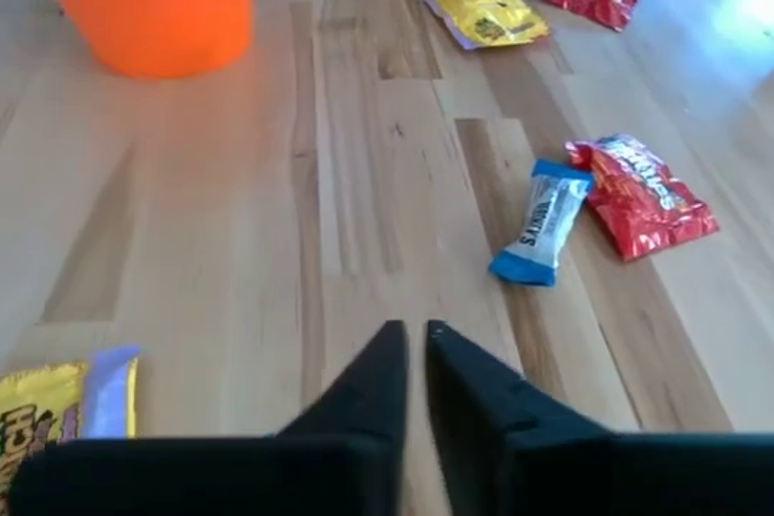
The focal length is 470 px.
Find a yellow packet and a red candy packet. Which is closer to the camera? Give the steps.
Yellow packet: pixel (487, 23), depth ≈ 34.7 cm
Red candy packet: pixel (653, 215), depth ≈ 25.7 cm
Compare the depths: 25.7 < 34.7
Closer to the camera: red candy packet
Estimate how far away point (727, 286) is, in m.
0.24
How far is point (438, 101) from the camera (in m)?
0.31
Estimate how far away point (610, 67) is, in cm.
34.7
